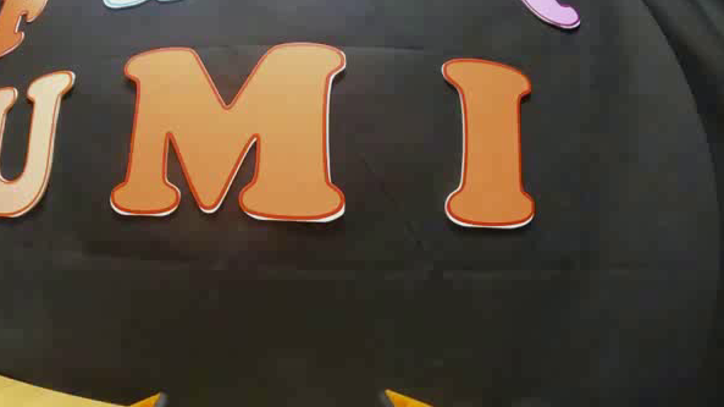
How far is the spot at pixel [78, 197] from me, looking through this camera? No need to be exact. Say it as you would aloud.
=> fifty centimetres
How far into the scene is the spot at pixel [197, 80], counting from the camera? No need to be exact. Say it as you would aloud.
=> fifty-three centimetres
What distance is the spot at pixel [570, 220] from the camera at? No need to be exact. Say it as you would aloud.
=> fifty-six centimetres
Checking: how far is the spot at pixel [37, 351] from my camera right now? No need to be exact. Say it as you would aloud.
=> forty-six centimetres
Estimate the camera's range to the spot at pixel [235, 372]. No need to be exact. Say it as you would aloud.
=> fifty-one centimetres
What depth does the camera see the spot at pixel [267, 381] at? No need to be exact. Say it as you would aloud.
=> fifty-one centimetres
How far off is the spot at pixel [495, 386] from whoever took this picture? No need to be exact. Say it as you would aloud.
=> fifty-five centimetres
